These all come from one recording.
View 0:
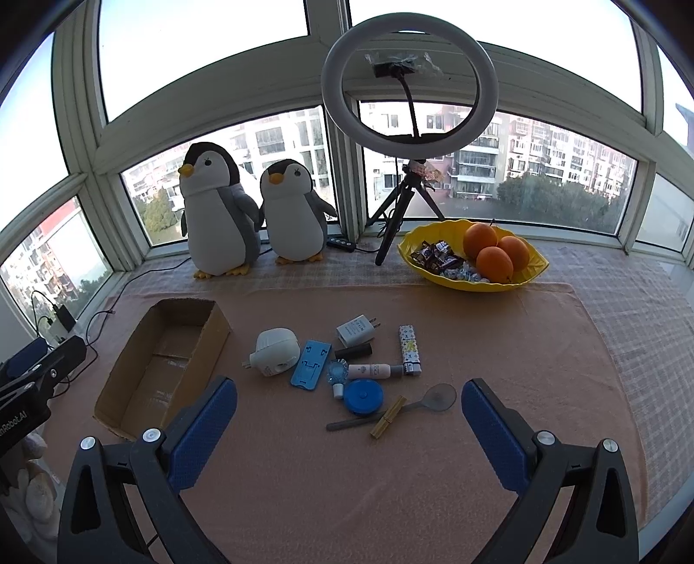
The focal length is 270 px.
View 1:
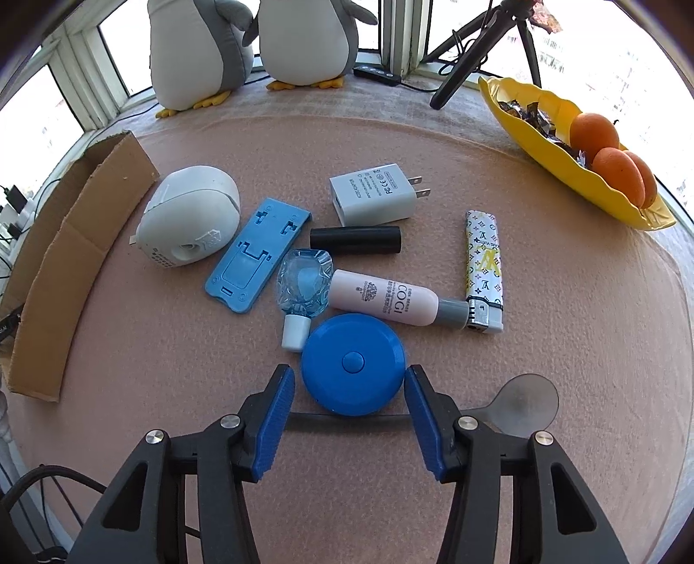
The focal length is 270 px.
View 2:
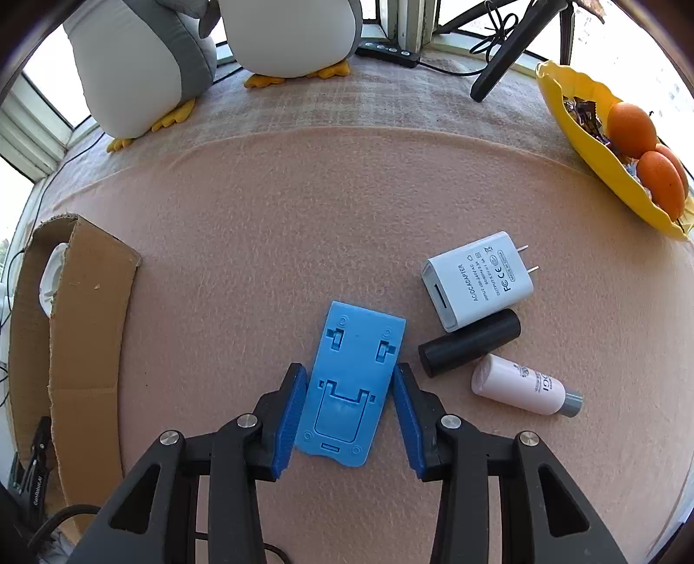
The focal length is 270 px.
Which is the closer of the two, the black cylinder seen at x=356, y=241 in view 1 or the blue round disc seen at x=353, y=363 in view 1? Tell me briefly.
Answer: the blue round disc
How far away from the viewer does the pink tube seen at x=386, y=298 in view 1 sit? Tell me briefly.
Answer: About 127 millimetres.
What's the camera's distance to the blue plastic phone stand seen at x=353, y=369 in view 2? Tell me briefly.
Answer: Looks like 120 millimetres.
